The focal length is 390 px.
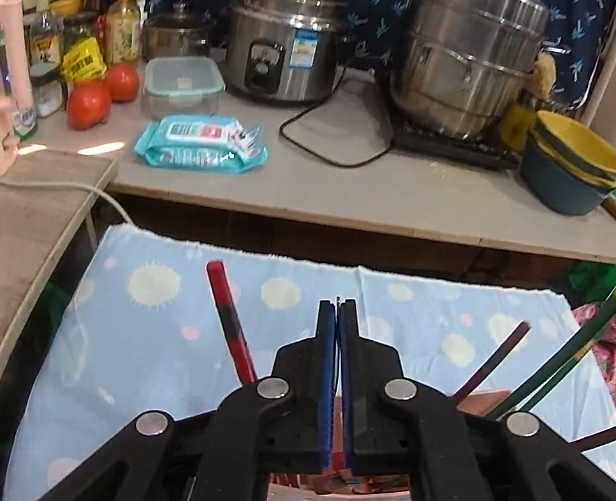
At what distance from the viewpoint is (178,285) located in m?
0.43

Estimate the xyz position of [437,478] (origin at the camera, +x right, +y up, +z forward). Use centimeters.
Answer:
(2.1, -3.9, 5.6)

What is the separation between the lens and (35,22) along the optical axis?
21.76 inches

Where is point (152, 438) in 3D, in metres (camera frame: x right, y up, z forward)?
(-0.032, -0.038, 0.068)

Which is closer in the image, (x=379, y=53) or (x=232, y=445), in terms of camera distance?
(x=232, y=445)

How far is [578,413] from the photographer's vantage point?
1.269 ft

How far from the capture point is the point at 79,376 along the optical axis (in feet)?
1.06

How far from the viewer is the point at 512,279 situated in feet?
2.72

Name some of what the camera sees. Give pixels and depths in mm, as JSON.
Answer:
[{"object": "blue dotted cloth", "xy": [145, 369], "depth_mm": 349}, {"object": "red chopstick", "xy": [228, 324], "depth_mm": 181}, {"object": "rice cooker", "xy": [286, 37], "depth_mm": 649}, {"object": "counter", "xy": [400, 190], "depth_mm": 629}]

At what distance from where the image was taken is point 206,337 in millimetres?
393

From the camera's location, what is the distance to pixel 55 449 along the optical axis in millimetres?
265

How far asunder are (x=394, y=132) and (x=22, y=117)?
2.244 feet

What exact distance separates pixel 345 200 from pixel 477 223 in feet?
0.74

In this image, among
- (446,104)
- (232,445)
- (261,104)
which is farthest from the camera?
(261,104)

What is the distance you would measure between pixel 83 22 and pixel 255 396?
35.27 inches

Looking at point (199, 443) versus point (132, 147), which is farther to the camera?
point (132, 147)

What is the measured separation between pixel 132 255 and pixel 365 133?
50.9cm

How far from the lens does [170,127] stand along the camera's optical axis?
56.4 cm
